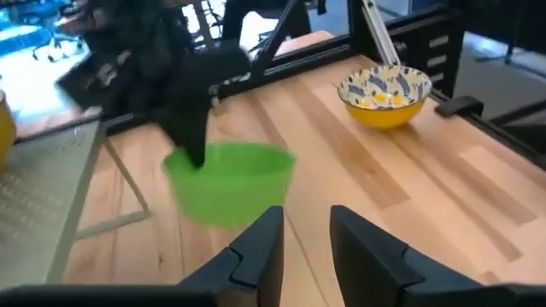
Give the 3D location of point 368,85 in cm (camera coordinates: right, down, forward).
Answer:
(14.5, -10.3, 49.3)

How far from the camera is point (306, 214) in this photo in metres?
0.367

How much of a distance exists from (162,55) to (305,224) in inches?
8.73

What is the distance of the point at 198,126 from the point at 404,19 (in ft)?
1.946

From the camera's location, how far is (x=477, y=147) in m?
0.393

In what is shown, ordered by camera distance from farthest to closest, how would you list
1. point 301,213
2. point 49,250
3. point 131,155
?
point 131,155, point 301,213, point 49,250

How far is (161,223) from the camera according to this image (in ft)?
1.324

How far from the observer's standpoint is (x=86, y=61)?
25.2 centimetres

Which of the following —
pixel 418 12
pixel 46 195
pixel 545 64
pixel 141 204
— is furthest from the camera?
pixel 545 64

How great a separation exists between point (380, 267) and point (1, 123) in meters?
0.345

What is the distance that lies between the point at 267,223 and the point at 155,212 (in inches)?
14.58

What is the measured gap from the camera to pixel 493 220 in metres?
0.311

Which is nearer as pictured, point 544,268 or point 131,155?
point 544,268

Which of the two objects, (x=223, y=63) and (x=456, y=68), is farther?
(x=456, y=68)

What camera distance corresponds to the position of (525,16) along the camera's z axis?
205.3 cm

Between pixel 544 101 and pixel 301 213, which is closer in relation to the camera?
pixel 301 213

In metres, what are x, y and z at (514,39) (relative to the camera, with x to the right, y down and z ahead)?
(1.638, -0.773, 2.173)

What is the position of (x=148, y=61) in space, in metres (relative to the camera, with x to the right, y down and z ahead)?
(-0.099, -0.073, 0.262)

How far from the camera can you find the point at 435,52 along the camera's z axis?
0.699m

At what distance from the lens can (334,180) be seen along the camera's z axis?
1.312ft

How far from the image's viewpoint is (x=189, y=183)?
0.273m

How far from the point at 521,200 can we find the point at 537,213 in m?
0.019
